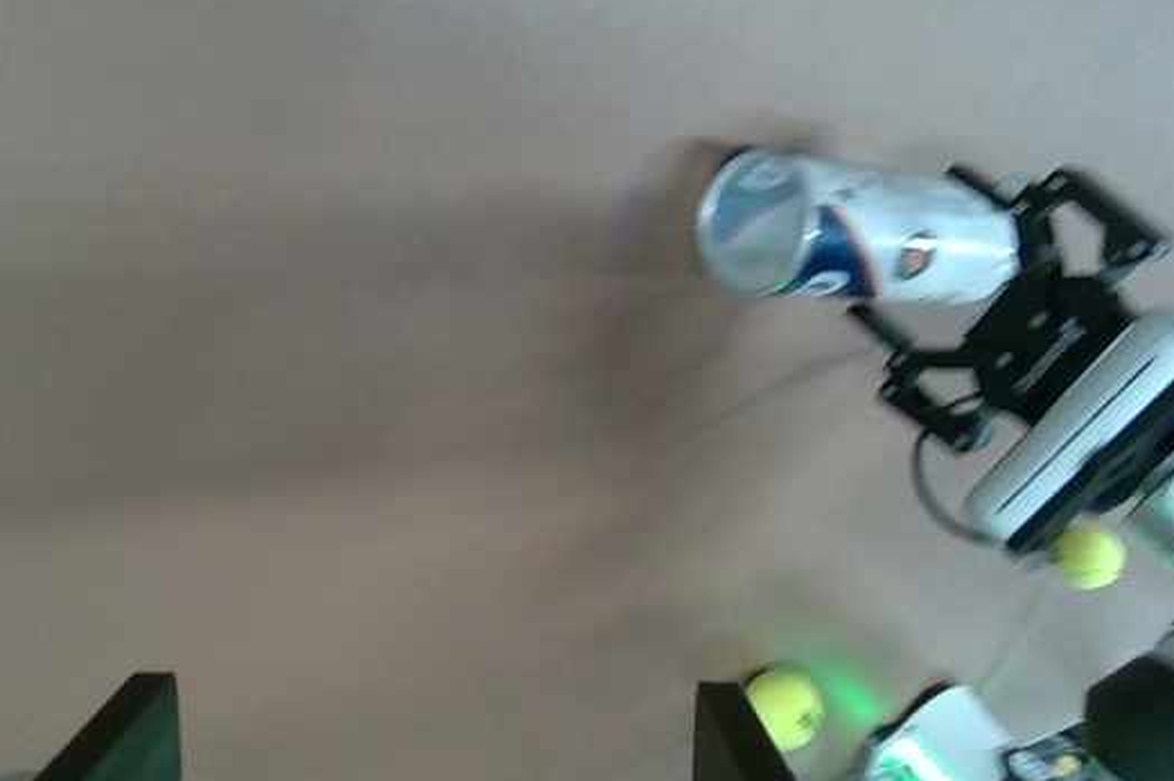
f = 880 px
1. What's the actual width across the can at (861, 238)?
Just about 7.2 cm.
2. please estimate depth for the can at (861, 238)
Estimated at 46.1 cm.
